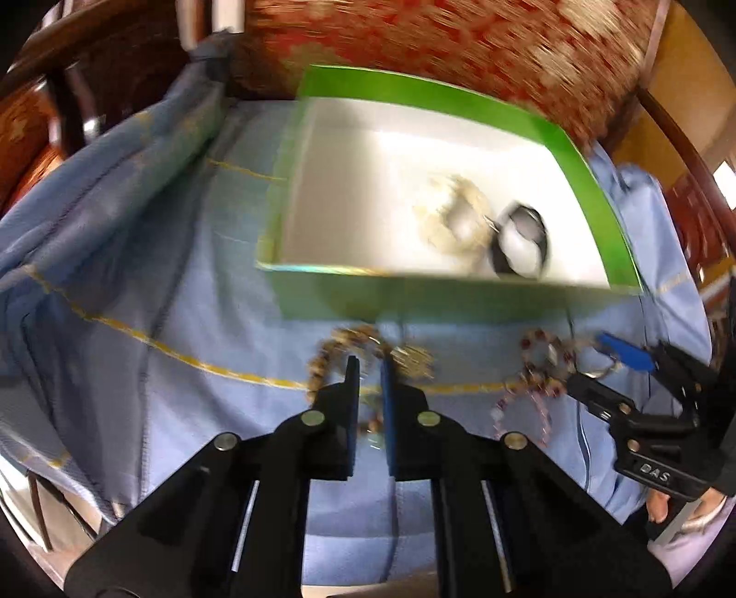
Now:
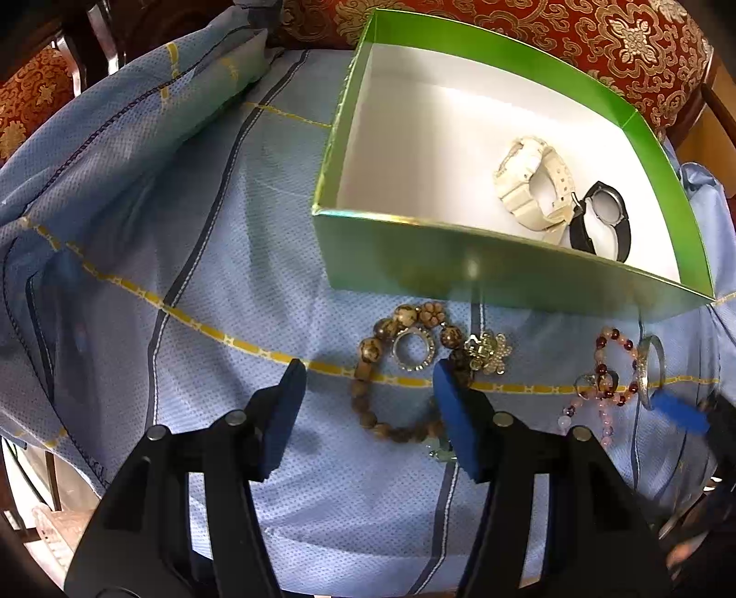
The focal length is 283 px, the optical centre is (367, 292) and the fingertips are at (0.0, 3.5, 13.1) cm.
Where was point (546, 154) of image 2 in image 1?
[463, 187]
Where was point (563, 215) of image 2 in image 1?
[480, 241]
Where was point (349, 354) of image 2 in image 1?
[301, 371]
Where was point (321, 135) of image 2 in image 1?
[269, 187]
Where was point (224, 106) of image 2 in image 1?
[186, 163]
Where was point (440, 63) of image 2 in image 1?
[373, 109]
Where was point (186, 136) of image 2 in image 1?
[155, 194]
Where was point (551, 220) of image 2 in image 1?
[468, 247]
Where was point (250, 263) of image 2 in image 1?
[216, 302]
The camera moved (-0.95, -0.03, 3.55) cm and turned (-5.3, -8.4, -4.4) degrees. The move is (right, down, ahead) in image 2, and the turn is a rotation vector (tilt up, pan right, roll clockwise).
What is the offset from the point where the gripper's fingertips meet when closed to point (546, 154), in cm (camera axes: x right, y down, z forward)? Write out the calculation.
Match in image 1: (463, 187)
Lens distortion: too large to triangulate
Depth by eye ≈ 15.2 cm
Right of the camera ≈ 12.6 cm
Down from the camera ≈ -9.8 cm
Offset = (right, down, depth) − fingertips = (12.6, -9.8, 15.2) − (0.0, 3.5, 13.1) = (12.6, -13.3, 2.1) cm
Would closing now pinch that exact spot? no
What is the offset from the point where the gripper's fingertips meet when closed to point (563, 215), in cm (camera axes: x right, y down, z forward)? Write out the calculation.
Match in image 1: (480, 241)
Lens distortion: too large to triangulate
Depth by eye ≈ 14.1 cm
Right of the camera ≈ 12.3 cm
Down from the camera ≈ -4.9 cm
Offset = (right, down, depth) − fingertips = (12.3, -4.9, 14.1) − (0.0, 3.5, 13.1) = (12.3, -8.4, 1.0) cm
Would closing now pinch that exact spot? no
